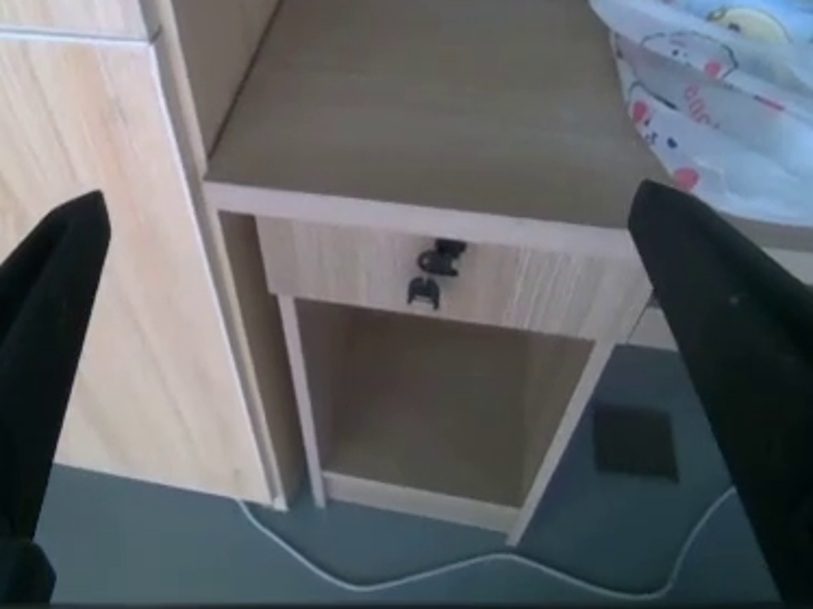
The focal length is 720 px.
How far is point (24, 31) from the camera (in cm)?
38.9
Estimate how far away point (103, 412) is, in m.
0.776
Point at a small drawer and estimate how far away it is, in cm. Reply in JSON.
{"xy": [529, 290], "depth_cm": 47.8}
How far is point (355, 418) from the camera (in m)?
0.898
